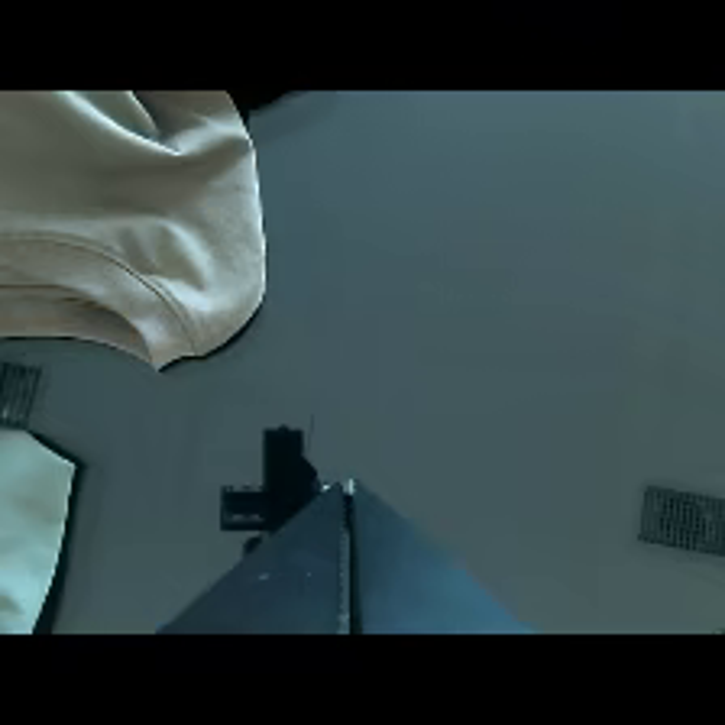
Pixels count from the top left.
Input: Say whether the spot at (564, 305) is located less than 600mm from the camera that shot this.
(1) No
(2) Yes
Output: (2)
Input: How far is the spot at (367, 234) to the spot at (564, 305)?
(1) 411mm
(2) 222mm
(3) 65mm
(4) 121mm
Output: (4)
Input: What is the depth value of the spot at (691, 322)?
(1) 887mm
(2) 225mm
(3) 114mm
(4) 447mm
Output: (4)
